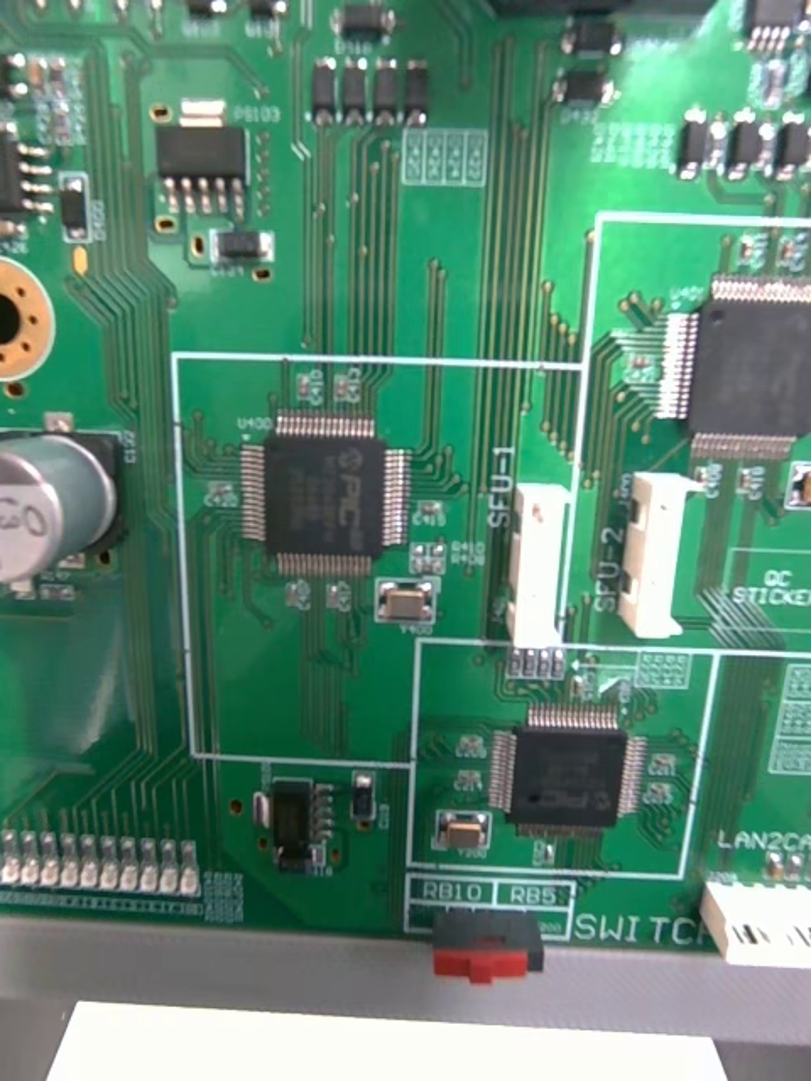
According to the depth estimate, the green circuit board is 5 cm from the camera.
